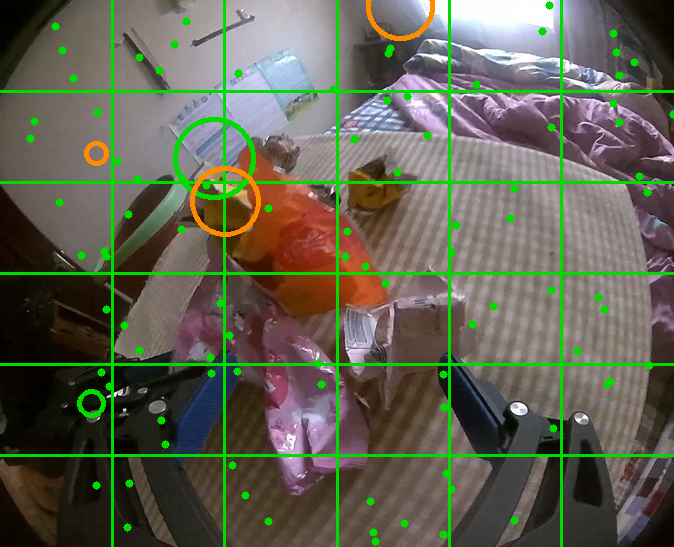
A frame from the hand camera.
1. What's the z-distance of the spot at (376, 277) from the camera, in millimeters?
approximately 154 mm
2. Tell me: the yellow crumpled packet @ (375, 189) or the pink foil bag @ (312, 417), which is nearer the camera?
the pink foil bag
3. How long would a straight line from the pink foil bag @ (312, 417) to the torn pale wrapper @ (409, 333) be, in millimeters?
approximately 61 mm
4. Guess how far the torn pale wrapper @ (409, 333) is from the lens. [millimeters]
approximately 118 mm
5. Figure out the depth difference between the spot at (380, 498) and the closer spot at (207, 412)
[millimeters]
approximately 25 mm
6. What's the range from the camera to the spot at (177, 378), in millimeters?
approximately 134 mm
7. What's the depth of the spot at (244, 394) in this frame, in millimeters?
approximately 164 mm
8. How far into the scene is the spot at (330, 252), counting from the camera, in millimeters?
approximately 136 mm
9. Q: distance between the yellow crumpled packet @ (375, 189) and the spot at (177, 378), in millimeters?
approximately 194 mm
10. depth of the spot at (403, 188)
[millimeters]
approximately 192 mm
